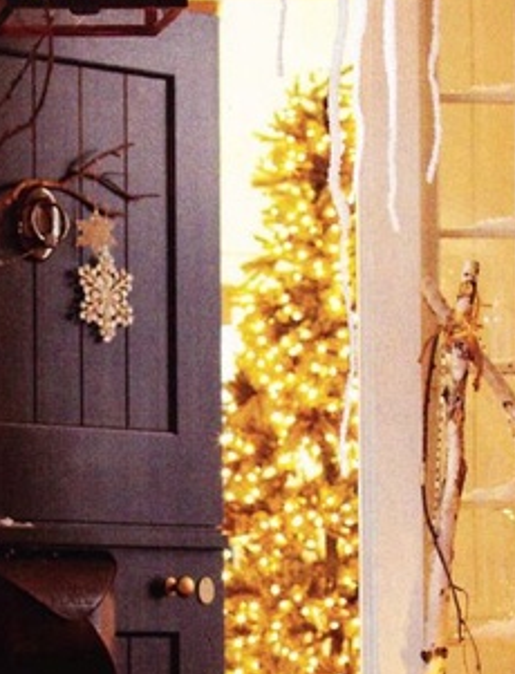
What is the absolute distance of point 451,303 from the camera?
5.21 meters

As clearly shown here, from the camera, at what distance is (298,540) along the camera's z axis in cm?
853

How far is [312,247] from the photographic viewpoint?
8.61 metres

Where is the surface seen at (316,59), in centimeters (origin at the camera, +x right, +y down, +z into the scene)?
(23, -107, 905)

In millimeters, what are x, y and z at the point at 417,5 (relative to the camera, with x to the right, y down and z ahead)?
(355, -733, 5194)

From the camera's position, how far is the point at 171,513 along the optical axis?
5562mm

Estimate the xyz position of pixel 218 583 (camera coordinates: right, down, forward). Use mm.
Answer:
(-96, 601, 5661)

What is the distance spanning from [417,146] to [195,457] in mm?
981

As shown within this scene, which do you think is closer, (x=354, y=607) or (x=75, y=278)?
(x=75, y=278)

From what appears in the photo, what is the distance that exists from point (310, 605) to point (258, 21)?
7.39ft

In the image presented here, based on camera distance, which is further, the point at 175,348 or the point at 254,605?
the point at 254,605

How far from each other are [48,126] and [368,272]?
902 millimetres

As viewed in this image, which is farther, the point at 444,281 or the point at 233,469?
the point at 233,469

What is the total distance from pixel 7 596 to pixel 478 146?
1.47 meters

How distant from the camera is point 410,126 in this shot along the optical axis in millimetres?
5172

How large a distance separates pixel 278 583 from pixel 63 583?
10.8 feet

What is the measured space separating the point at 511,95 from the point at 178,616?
147cm

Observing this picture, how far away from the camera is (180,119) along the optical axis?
5.72 metres

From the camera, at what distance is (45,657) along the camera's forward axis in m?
5.25

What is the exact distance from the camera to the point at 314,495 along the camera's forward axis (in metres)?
8.54

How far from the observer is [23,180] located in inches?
214
